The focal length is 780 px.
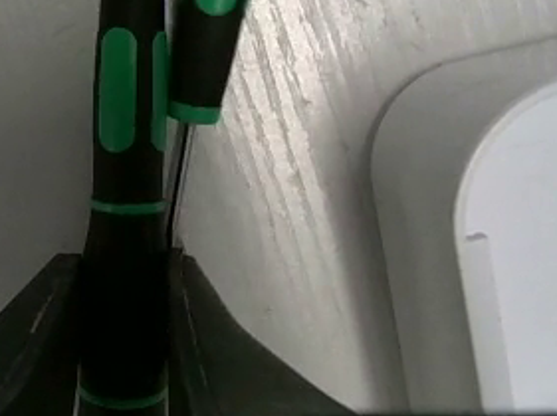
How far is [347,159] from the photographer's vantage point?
0.15 metres

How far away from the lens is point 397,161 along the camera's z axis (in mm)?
136

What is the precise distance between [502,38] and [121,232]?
0.08 metres

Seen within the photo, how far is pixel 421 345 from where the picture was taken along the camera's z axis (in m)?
0.14

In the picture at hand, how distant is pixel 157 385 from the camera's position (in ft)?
0.46

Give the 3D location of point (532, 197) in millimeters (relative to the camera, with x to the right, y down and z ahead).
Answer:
(47, -2, 155)

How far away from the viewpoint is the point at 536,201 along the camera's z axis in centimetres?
15.5

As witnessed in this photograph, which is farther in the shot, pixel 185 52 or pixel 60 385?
pixel 185 52

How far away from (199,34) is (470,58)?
49 millimetres

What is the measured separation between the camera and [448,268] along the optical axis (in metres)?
0.12

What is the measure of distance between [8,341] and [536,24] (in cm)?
10.9

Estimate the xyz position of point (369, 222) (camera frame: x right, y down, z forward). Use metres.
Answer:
(0.017, 0.003, 0.153)

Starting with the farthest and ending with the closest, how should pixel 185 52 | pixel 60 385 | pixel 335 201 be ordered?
1. pixel 335 201
2. pixel 185 52
3. pixel 60 385

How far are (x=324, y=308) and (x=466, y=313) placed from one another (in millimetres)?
43

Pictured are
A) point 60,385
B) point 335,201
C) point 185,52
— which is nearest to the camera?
point 60,385

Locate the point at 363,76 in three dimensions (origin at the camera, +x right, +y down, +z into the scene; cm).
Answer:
(1.5, -2.4, 14.6)

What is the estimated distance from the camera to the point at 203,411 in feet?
0.25

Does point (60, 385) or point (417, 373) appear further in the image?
point (417, 373)

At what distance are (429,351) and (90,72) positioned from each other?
77mm

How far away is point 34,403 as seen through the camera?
76 millimetres

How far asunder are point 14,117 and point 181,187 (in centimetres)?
3.3

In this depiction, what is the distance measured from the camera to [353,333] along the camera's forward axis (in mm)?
158
